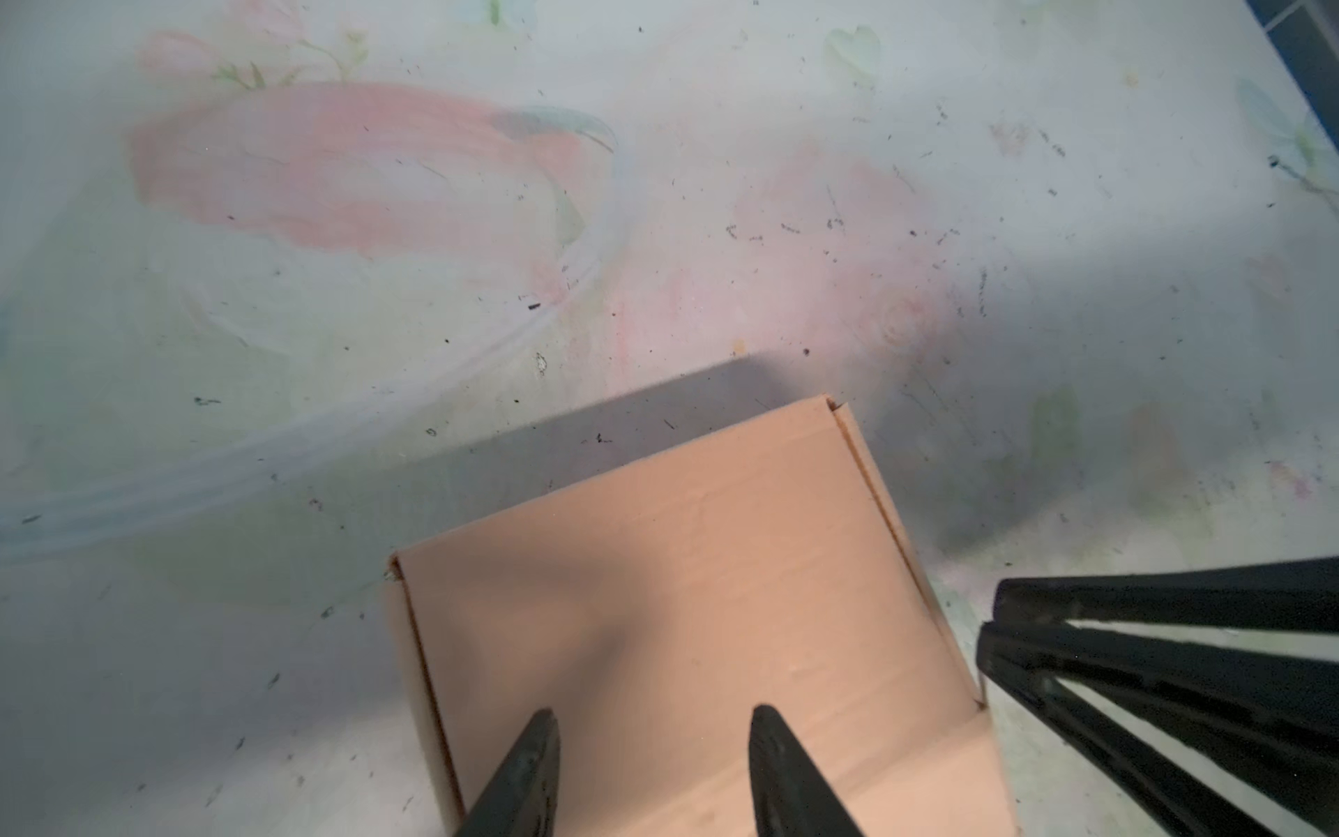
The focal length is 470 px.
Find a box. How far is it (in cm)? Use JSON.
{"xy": [704, 585], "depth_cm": 13.9}
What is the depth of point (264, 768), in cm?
14.3
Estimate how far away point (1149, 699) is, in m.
0.10
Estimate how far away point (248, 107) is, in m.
0.19
